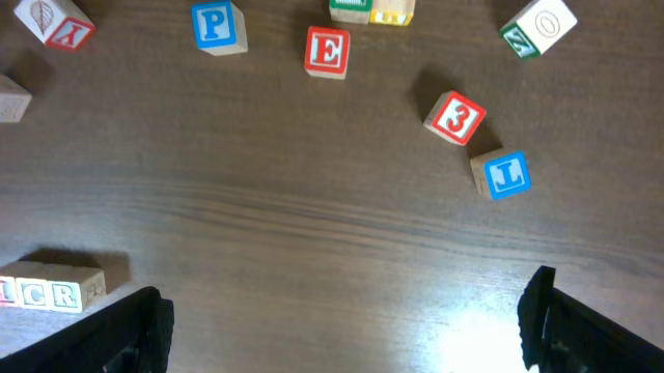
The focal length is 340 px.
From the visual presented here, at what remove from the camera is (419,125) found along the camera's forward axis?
281mm

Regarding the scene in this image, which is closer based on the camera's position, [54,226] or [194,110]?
[194,110]

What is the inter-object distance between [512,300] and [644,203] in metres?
0.137

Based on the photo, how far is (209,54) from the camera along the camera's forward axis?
28.0cm

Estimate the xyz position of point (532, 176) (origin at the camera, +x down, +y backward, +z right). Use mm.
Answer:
(-8, -284, 173)

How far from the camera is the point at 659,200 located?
0.281m

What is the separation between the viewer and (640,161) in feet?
0.906

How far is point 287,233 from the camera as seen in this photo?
0.306 m

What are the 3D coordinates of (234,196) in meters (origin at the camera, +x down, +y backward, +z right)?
(0.010, -0.302, -0.085)

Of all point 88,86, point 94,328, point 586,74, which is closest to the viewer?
point 94,328

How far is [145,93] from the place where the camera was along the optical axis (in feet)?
0.948

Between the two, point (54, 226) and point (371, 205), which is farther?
point (54, 226)

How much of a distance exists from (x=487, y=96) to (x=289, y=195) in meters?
0.184

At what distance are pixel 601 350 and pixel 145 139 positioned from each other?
32.5cm

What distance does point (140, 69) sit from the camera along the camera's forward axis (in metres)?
0.285

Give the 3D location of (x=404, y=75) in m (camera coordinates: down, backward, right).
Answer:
(-0.090, -0.274, 0.061)

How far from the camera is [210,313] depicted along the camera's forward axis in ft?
1.072

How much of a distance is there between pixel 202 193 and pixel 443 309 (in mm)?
246

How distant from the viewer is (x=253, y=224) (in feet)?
1.005

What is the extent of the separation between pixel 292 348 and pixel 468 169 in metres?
0.237

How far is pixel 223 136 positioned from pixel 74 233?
178 millimetres

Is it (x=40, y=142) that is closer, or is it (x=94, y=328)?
(x=94, y=328)

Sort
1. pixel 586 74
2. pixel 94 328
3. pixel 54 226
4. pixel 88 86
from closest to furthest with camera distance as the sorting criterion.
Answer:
pixel 94 328
pixel 586 74
pixel 88 86
pixel 54 226
